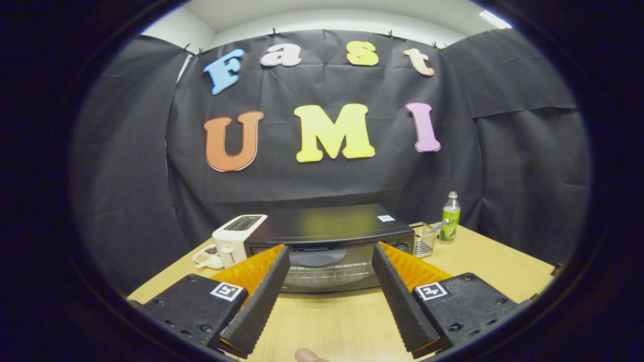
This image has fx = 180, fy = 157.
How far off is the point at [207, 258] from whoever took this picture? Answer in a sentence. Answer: The point at [207, 258] lies at roughly 44.1 cm from the camera.
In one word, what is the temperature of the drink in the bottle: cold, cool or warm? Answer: Unknown; a photo can't show temperature.
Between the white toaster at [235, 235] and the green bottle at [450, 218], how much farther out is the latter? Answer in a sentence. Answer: The green bottle at [450, 218] sits deeper in the scene than the white toaster at [235, 235], by 6.5 cm.
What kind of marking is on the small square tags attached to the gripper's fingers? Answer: A black-and-white square marker pattern.
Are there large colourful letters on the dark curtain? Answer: Yes, there are.
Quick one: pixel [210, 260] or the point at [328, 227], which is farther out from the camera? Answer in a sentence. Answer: Of the point at [328, 227] and pixel [210, 260], the more distant from the viewpoint is pixel [210, 260].
